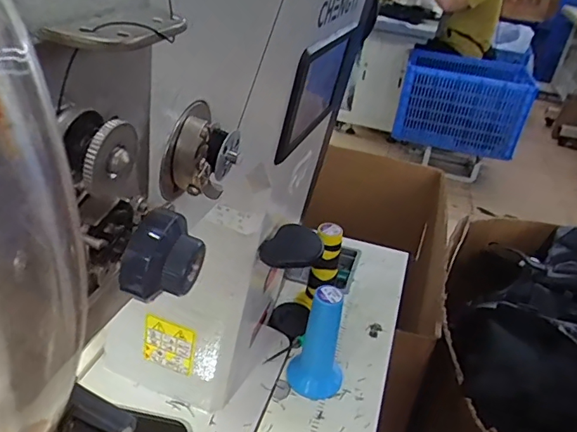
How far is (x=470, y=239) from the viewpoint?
3.754 feet

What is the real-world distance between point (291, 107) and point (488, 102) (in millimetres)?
2564

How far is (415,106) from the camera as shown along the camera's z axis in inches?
104.01

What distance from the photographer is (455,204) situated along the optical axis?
2.482m

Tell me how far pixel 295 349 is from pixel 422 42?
8.210 ft

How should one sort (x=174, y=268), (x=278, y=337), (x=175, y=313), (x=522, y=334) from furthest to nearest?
1. (x=522, y=334)
2. (x=278, y=337)
3. (x=175, y=313)
4. (x=174, y=268)

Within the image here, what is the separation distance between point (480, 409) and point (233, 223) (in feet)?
1.741

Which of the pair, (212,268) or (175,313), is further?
(175,313)

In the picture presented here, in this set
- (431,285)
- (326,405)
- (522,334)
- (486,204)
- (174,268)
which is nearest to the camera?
(174,268)

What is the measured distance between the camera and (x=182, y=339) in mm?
445

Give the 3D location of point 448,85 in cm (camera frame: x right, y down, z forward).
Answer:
(84.4, -69.0, 259.5)

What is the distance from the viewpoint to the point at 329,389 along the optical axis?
1.794ft

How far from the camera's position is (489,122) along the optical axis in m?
2.625

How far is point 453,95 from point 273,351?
2369mm

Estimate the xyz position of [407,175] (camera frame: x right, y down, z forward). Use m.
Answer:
(0.349, -0.120, 1.447)

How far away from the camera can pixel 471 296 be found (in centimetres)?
107.5

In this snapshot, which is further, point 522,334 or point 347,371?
point 522,334

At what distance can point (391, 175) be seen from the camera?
4.795ft

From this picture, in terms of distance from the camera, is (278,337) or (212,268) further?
(278,337)

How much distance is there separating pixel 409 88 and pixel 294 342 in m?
2.254

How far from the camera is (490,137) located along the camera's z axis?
2647 mm

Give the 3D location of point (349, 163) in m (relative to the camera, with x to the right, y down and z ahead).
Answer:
(0.181, -0.155, 1.460)

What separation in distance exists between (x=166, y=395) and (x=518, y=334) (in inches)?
18.94
